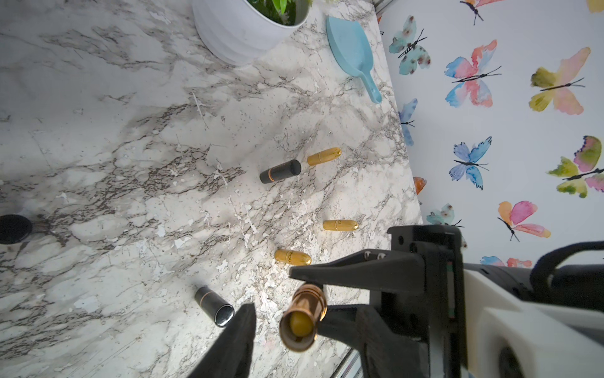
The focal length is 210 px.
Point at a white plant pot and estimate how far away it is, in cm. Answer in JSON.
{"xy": [237, 33], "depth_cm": 24.1}
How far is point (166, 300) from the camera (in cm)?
23.7
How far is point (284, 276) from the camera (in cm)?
34.0
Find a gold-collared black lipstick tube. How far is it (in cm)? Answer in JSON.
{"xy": [288, 169], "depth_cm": 27.4}
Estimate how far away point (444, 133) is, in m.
0.658
